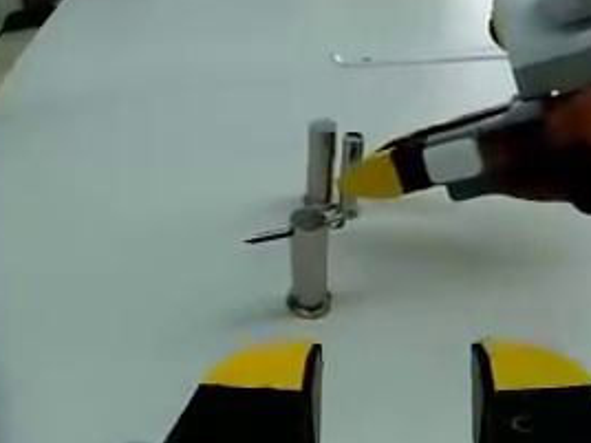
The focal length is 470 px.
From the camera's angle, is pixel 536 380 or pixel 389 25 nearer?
pixel 536 380

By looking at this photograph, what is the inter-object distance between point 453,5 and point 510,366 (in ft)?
3.03

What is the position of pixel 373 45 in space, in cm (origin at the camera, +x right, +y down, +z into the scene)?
(10.7, -24.8, 61.7)

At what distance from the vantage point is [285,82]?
50.8 cm

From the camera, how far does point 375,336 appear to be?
25.3cm

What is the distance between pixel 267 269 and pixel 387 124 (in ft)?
0.71

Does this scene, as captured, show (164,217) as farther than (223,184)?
No

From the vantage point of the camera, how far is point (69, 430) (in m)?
0.20

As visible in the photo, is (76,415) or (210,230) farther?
(210,230)

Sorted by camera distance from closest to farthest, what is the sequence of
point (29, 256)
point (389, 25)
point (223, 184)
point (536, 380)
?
point (536, 380)
point (29, 256)
point (223, 184)
point (389, 25)

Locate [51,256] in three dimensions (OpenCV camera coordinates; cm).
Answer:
(-17.0, 3.0, 29.1)

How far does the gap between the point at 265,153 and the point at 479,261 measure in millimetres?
197

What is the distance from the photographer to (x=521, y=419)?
0.241 feet

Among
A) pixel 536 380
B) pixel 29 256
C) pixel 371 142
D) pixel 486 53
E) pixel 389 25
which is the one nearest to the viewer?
pixel 536 380

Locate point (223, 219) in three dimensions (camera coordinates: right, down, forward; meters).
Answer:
(-0.051, -0.001, 0.329)

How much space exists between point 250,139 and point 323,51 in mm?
247

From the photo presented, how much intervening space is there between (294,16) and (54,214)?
0.54m

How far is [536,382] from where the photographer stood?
83 millimetres

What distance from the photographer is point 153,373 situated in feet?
0.76

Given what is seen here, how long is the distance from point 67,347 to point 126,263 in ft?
0.24

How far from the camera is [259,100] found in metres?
0.47

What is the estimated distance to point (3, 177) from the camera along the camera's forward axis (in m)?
0.36

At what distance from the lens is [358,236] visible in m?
0.32
